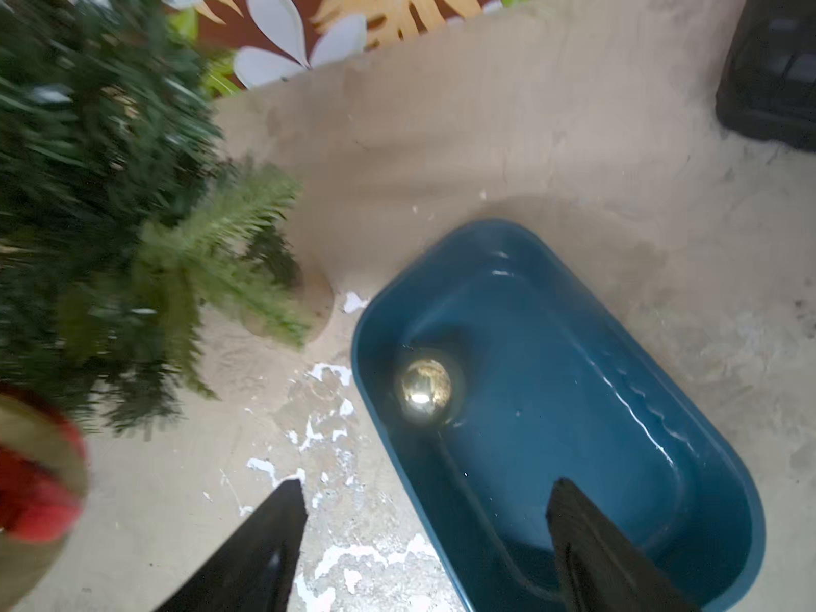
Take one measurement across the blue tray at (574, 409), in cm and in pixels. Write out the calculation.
Real span ≈ 16.4 cm
Edge pixels: (438, 553), (654, 362)
Apparent span = sqrt((654 - 438)^2 + (553 - 362)^2) = 288 px
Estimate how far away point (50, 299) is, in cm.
16.9
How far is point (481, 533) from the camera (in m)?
0.252
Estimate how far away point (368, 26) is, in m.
0.442
